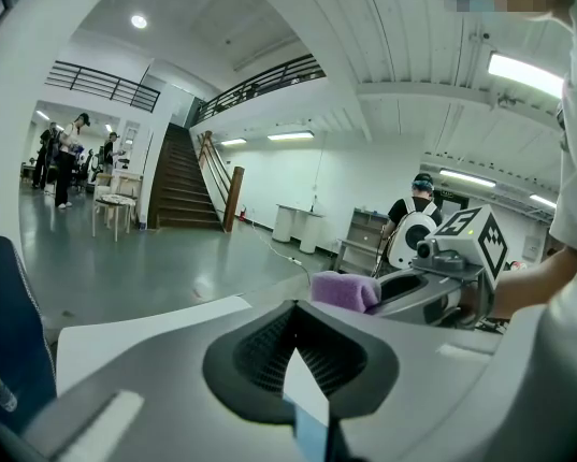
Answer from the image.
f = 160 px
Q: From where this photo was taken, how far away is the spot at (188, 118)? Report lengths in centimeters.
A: Estimated at 569.4cm.
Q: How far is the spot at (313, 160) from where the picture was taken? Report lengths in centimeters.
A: 345.6cm, roughly.
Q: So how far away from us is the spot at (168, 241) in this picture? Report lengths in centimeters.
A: Its depth is about 186.4cm.
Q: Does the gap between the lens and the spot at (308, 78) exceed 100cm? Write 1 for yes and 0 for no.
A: 1
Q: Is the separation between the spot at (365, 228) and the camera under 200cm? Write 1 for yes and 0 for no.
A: 0
